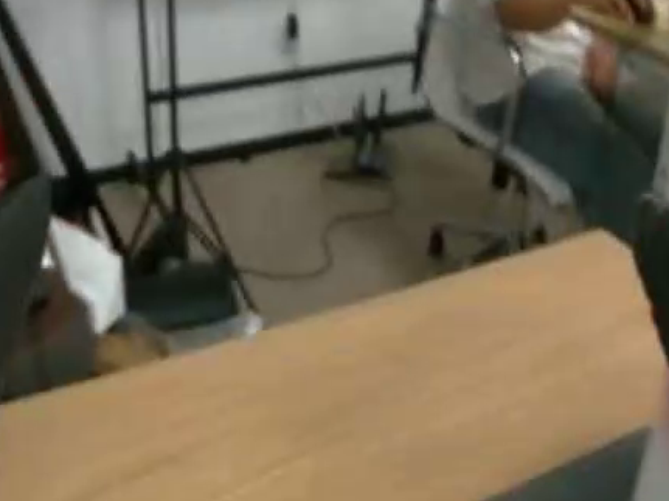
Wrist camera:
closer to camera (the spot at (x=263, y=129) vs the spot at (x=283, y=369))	the spot at (x=283, y=369)
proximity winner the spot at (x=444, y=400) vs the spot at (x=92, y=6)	the spot at (x=444, y=400)
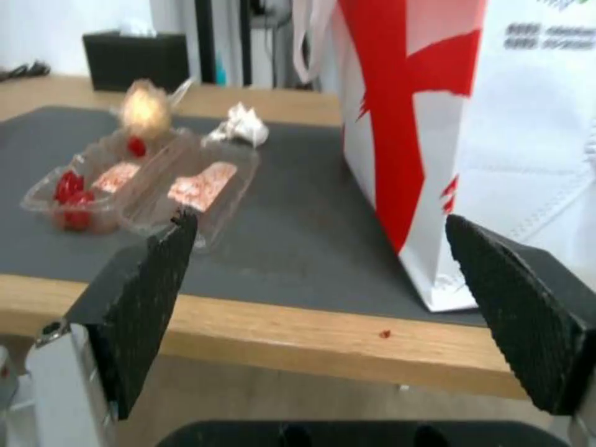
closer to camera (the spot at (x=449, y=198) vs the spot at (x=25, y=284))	the spot at (x=449, y=198)
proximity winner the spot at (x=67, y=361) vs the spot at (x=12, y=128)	the spot at (x=67, y=361)
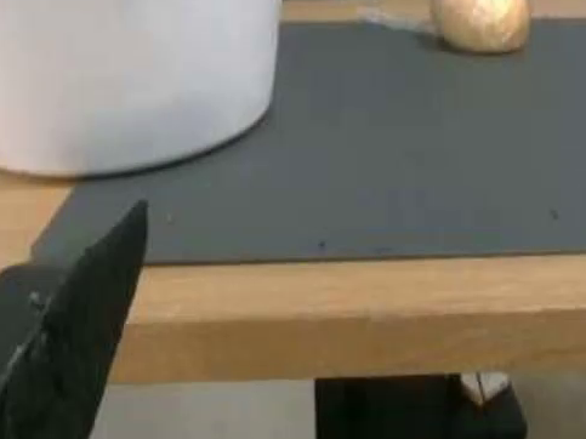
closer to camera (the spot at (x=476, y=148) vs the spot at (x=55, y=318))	the spot at (x=55, y=318)
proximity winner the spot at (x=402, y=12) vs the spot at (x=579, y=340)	the spot at (x=579, y=340)
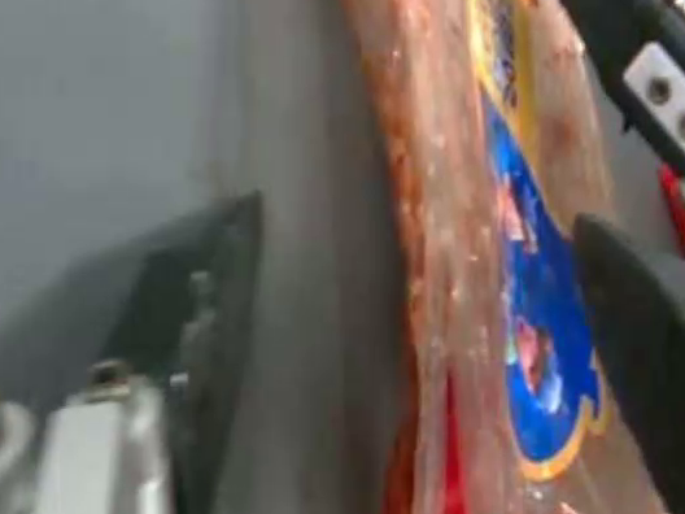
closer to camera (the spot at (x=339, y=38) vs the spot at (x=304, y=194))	the spot at (x=304, y=194)
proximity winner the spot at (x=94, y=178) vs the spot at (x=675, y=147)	the spot at (x=94, y=178)
